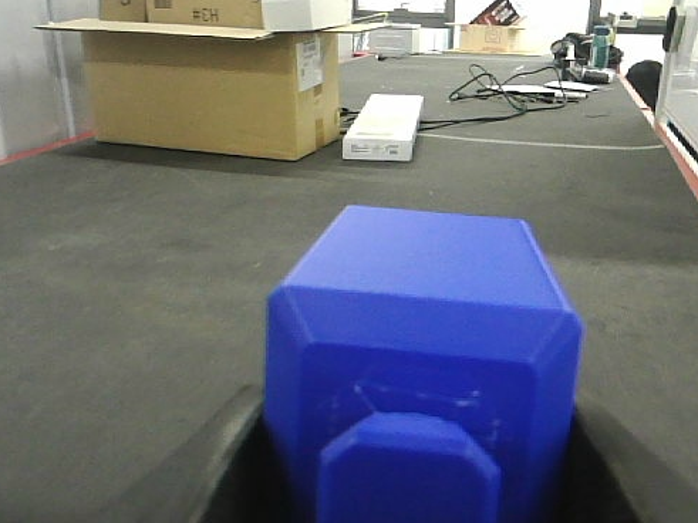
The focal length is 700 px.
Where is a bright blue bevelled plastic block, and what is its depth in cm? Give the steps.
Pixel: (414, 313)
Edge pixels: (266, 387), (570, 413)
Size in the image = sqrt((570 - 266)^2 + (413 - 387)^2) = 305 px
Actual size ≈ 4.5 cm
Depth = focal length * actual size / size in the image = 700 * 4.5 / 305 = 10.3 cm
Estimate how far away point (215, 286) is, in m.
0.824
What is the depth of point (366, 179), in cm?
128.1
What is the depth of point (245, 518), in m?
0.098
